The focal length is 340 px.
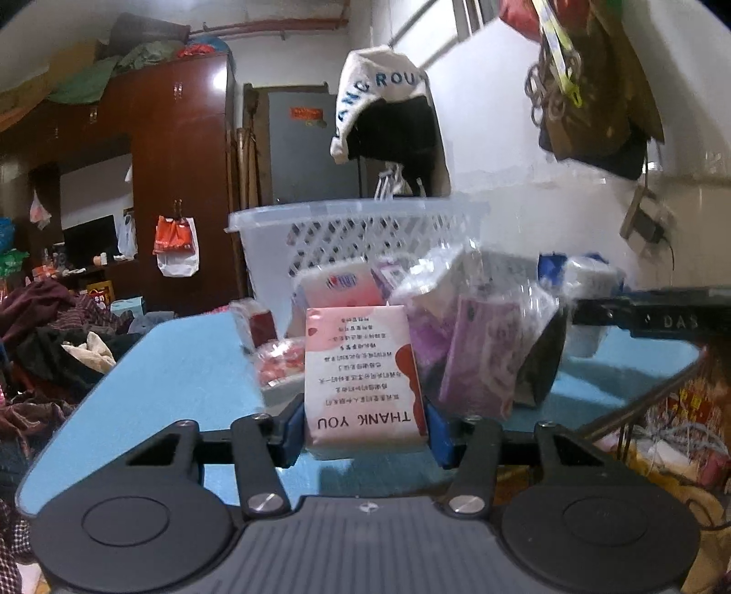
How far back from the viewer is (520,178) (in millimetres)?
951

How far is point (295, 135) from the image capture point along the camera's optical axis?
98.08 inches

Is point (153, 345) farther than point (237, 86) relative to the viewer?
No

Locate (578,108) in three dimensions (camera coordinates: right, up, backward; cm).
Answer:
(38.7, 39.4, -43.3)

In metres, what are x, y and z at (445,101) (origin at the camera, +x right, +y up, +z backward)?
(0.360, 1.009, -1.266)

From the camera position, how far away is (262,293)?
30.7 cm

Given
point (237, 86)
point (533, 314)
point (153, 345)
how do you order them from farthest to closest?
point (237, 86), point (153, 345), point (533, 314)

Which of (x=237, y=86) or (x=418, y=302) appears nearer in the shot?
(x=418, y=302)

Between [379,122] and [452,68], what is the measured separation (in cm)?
42.5

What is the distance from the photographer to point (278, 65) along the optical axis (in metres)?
2.41

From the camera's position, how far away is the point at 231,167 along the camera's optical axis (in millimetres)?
2263

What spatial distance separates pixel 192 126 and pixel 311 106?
102.2 centimetres

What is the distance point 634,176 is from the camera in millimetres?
490

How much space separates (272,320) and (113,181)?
125.98 inches

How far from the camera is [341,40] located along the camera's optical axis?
2.45 meters

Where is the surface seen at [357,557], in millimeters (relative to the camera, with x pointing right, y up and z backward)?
(-1, -39, -47)

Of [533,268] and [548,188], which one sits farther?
[548,188]

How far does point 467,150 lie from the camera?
47.48 inches

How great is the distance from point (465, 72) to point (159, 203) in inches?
86.64

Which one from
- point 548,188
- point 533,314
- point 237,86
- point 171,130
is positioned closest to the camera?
point 533,314

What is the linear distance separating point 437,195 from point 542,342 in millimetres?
1508

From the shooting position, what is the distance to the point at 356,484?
14.7 cm

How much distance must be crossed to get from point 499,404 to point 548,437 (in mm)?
92
